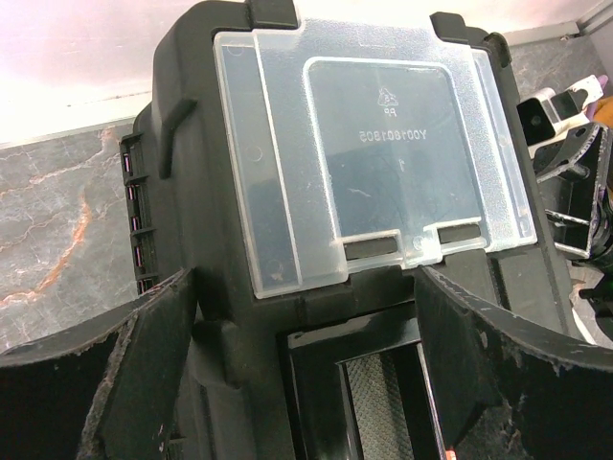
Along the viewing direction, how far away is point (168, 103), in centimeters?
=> about 14.0 centimeters
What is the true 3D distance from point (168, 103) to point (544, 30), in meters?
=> about 0.630 meters
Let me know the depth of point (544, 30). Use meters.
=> about 0.555 meters
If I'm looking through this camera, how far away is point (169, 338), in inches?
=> about 3.4 inches
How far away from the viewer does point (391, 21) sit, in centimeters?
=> about 16.2 centimeters
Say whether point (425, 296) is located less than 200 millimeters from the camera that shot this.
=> yes
